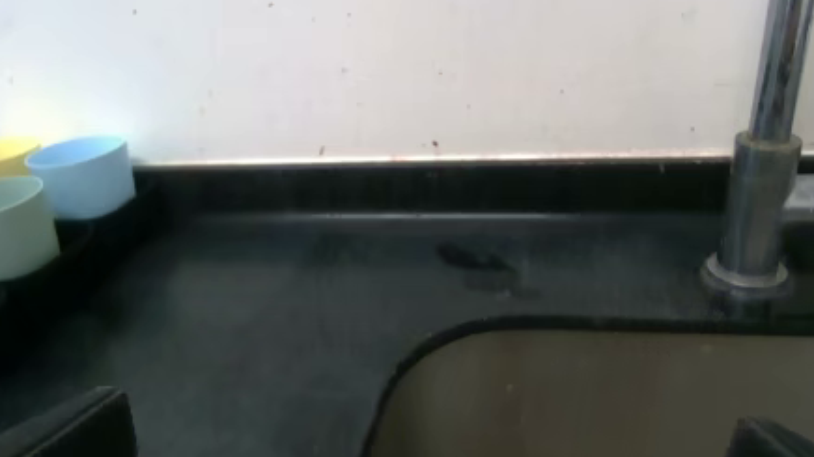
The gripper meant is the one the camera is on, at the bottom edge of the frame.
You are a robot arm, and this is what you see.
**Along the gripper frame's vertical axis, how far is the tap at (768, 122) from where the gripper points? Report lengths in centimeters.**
3.8 cm down

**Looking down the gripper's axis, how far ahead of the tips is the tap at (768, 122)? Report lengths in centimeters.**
26.5 cm

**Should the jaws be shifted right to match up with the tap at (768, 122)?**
yes

